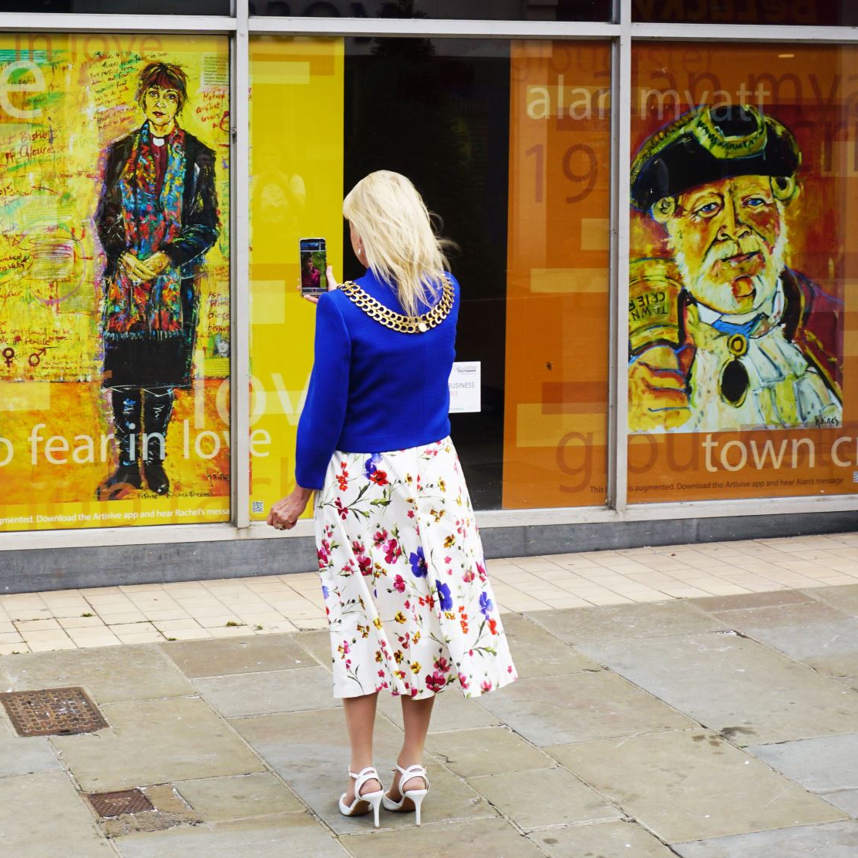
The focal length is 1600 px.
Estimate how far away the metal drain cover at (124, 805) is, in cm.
496.5
